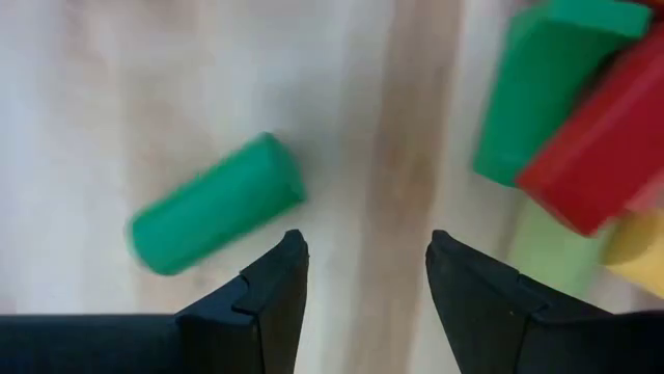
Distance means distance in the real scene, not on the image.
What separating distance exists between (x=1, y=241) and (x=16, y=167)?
1.39 inches

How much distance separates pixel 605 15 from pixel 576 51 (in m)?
0.011

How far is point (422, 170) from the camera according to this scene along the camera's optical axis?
0.138 m

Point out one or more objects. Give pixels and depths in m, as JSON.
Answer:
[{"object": "small green cylinder", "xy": [216, 204], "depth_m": 0.112}]

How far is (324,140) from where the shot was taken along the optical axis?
13.5cm

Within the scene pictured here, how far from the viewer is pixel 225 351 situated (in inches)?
1.79

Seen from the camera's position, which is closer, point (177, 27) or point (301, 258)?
point (301, 258)

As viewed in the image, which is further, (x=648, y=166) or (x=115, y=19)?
(x=115, y=19)

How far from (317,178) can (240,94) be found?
0.045 meters

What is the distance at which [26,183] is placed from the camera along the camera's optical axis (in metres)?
0.139

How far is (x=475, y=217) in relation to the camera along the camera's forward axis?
0.468 ft

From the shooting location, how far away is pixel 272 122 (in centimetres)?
13.3

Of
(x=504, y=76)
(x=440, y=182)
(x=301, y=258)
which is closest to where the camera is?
(x=301, y=258)

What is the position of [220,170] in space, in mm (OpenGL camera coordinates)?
(-40, 7, -116)

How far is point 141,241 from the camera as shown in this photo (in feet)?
0.380

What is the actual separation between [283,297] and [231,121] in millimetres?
84

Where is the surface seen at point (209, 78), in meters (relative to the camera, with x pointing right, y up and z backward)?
(-0.049, 0.043, -0.129)

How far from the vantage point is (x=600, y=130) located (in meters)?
0.092
